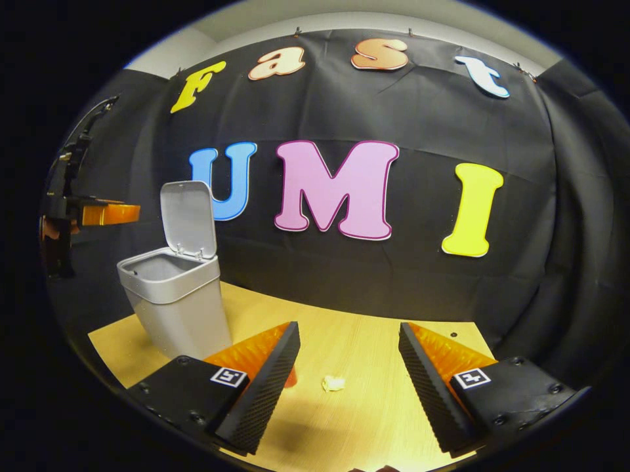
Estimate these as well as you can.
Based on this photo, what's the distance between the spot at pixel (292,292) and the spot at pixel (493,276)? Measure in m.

about 0.697 metres

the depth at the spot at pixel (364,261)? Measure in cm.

about 60.0 centimetres

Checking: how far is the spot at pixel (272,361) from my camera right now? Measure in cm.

about 9.0 centimetres

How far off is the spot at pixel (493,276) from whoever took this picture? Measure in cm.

about 46.0 centimetres

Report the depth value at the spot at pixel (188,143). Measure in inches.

about 25.9 inches

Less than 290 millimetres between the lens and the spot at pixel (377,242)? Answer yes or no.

no

